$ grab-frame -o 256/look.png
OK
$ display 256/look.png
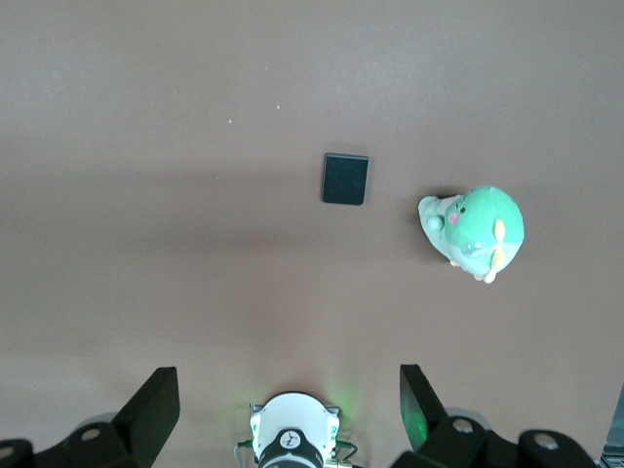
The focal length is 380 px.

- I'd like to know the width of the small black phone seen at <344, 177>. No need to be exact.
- 3 inches
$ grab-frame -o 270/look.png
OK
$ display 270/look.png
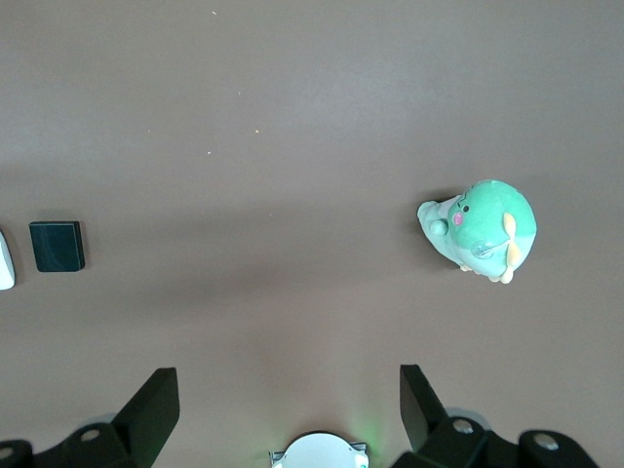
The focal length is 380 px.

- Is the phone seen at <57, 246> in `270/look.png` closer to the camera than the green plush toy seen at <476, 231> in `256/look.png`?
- nope
